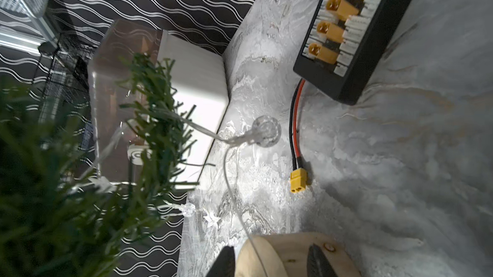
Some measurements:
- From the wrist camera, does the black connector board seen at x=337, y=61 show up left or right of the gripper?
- The black connector board seen at x=337, y=61? right.
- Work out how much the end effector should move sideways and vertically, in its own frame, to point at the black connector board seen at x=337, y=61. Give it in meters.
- Move the gripper 0.041 meters right and 0.068 meters up.
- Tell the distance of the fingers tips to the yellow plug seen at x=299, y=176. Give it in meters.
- The yellow plug seen at x=299, y=176 is 0.086 meters away.
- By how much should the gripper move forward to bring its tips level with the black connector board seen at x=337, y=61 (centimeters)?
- 8.9 centimeters in the pointing direction.
